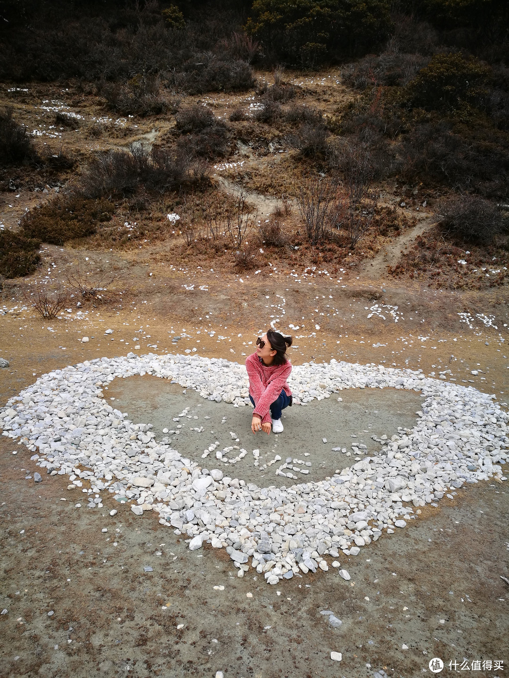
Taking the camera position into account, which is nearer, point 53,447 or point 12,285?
point 53,447

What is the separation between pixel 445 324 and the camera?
10.3 meters

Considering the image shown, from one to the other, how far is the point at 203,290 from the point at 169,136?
33.5 ft

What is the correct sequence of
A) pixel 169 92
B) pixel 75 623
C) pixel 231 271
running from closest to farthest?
pixel 75 623, pixel 231 271, pixel 169 92

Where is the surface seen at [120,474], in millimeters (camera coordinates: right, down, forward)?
(-1507, 1523, 4305)

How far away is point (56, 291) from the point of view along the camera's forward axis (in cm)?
1077

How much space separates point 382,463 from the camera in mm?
4762

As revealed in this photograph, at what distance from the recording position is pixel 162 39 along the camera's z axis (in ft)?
72.1

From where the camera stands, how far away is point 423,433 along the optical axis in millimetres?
5387

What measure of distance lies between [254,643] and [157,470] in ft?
6.93

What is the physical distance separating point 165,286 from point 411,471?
8.65 m

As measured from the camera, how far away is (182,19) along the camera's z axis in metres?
23.5

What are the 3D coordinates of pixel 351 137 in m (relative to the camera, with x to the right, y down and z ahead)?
(4.35, -9.03, 17.12)

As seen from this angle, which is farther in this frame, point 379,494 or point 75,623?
point 379,494

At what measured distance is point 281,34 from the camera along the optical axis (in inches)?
854

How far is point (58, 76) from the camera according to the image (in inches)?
764

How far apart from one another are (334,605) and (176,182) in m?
15.2

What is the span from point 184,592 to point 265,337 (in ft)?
8.64

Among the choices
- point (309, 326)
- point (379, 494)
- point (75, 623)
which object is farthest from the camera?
point (309, 326)

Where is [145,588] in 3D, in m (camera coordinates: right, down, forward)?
(-0.88, 2.01, 3.09)

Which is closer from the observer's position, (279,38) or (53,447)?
(53,447)

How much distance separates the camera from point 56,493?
4.00 meters

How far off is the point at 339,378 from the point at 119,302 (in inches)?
263
